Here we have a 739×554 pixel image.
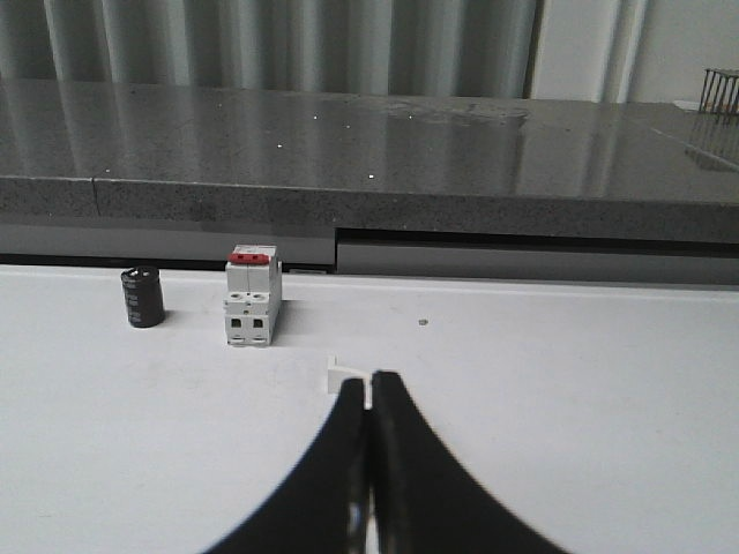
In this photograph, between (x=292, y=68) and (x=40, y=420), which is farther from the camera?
(x=292, y=68)

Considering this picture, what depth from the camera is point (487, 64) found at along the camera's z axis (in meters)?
1.04

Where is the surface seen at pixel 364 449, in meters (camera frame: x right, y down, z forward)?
(0.000, 0.028, 0.087)

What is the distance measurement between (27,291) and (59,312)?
61 mm

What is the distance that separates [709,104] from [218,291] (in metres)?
0.93

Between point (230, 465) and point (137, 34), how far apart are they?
897 mm

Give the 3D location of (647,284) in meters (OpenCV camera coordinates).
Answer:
(0.293, 0.022, 0.597)

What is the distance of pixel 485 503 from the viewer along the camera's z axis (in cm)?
7.0

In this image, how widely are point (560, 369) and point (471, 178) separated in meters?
0.22

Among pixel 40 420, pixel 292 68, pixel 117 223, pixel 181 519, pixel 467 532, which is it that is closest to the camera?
pixel 467 532

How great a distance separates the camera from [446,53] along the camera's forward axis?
3.309 ft

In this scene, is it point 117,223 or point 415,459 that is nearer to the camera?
point 415,459

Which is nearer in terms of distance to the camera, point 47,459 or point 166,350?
point 47,459

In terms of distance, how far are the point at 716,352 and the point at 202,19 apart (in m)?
0.92

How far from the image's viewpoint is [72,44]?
101.1cm

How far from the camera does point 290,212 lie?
1.801 ft

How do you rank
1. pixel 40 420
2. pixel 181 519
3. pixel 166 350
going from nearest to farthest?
pixel 181 519
pixel 40 420
pixel 166 350

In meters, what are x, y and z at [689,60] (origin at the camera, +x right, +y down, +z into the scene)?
(0.580, -0.363, 1.026)

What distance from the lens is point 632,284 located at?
596mm

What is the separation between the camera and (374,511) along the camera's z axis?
0.09 m

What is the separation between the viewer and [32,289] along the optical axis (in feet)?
1.79

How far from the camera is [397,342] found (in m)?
0.48

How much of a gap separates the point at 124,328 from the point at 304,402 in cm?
18.7
